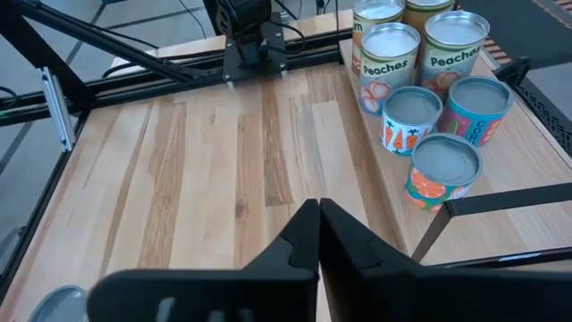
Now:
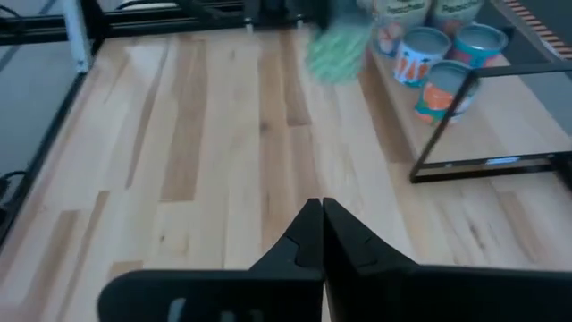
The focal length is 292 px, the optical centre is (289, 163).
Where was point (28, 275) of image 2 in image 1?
out of view
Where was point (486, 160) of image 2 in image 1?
[498, 258]
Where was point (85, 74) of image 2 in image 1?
[69, 152]
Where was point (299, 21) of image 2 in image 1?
[283, 71]
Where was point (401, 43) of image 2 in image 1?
[383, 110]
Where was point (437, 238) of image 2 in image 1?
out of view
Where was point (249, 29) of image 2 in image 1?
[230, 86]
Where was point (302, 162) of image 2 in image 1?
hidden
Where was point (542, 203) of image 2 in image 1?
out of view
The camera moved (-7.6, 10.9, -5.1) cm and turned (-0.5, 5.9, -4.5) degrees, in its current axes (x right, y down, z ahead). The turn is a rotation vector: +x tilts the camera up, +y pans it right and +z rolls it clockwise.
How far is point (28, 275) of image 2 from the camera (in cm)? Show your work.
Same point in image 1: out of view, so can't triangulate
Depth: about 33.3 cm
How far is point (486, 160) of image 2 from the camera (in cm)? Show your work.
Same point in image 1: (498, 258)
Lens distortion: small
Corrected for the turn = (498, 258) rotated by (0.5, -5.9, 4.5) degrees = (448, 263)
Disparity in y = 263 - 160 = 103 px
Pixels from centre = 263 - 163 = 100 px
Depth = (focal length * move down - pixels from centre * move ahead) / disparity = (292 * 10.9 - 100 * (-5.1)) / 103 = (3182.8 - (-510)) / 103 = 3692.8 / 103 = 35.9 cm
